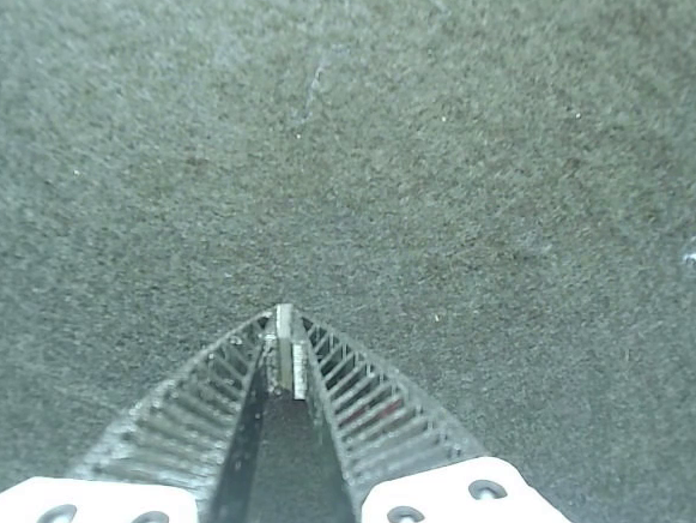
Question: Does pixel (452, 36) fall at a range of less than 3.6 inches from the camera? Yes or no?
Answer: No.

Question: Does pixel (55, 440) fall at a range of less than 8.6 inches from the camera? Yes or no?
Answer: Yes.

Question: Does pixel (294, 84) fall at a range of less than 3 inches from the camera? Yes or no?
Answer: No.

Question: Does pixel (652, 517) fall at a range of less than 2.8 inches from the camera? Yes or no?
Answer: No.

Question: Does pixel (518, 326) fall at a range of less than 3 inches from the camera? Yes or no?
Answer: No.

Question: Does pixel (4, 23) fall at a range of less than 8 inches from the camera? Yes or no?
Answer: Yes.

